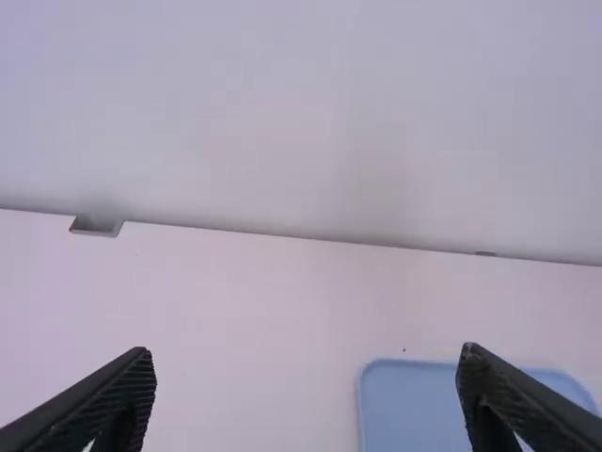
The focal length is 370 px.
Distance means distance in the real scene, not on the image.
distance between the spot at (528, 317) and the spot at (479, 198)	17.3 centimeters.
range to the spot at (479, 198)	50.9 centimeters.
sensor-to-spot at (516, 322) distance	48.4 centimeters.
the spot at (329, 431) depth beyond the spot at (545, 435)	30.4 centimeters.
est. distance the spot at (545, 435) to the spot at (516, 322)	49.5 centimeters.
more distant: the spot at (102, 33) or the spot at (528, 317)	The spot at (528, 317).
